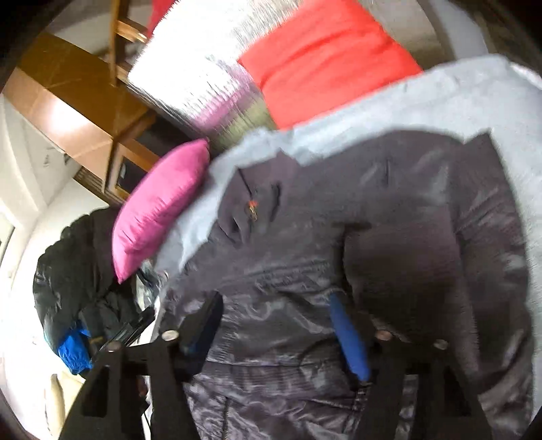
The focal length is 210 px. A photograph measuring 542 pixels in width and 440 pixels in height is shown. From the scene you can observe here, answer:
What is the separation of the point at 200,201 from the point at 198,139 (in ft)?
1.794

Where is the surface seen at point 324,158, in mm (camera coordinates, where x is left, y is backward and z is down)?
(-63, -238, -100)

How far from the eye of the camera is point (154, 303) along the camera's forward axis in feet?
1.888

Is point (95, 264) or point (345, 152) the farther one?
point (95, 264)

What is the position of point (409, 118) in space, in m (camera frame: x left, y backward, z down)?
(-0.170, -0.188, -0.152)

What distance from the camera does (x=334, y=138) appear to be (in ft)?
0.922

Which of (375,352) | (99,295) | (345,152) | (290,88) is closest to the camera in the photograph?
(375,352)

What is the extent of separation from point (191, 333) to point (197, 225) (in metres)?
0.380

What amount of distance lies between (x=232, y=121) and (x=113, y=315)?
2.706 feet

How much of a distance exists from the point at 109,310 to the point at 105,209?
1.465 ft

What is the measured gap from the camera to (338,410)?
0.308 feet

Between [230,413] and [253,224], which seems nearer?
[230,413]

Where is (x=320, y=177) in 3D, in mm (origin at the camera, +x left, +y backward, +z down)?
(-53, -225, -70)

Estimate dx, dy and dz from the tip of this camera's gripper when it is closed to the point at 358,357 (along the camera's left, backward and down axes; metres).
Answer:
(-0.032, 0.062, 0.010)

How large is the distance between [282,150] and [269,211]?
132mm

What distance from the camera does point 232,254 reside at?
0.290 m

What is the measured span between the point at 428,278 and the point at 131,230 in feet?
1.747

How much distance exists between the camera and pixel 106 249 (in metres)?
0.521

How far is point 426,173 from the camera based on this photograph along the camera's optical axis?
0.116 m

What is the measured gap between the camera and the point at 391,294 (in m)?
0.112

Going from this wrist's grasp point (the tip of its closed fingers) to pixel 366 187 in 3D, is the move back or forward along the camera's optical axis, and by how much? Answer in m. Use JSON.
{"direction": "forward", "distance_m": 0.035}

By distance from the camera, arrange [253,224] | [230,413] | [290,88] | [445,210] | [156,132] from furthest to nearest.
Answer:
[156,132] → [290,88] → [253,224] → [230,413] → [445,210]

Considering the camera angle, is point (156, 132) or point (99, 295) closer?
point (99, 295)

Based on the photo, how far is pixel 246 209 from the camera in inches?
12.43

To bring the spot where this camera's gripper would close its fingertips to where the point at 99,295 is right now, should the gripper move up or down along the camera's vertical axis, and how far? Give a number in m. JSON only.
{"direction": "down", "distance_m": 0.147}

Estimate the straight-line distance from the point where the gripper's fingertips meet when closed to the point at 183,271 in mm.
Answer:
348

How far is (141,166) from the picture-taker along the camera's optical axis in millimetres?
679
